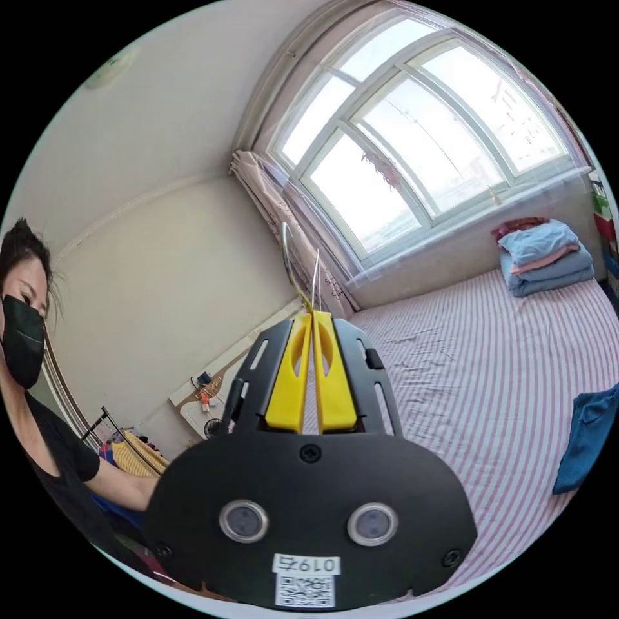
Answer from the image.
(1) For the surface at <256, 230> and the surface at <431, 393>, how much farther from the camera is the first?
Solution: 1.69m.
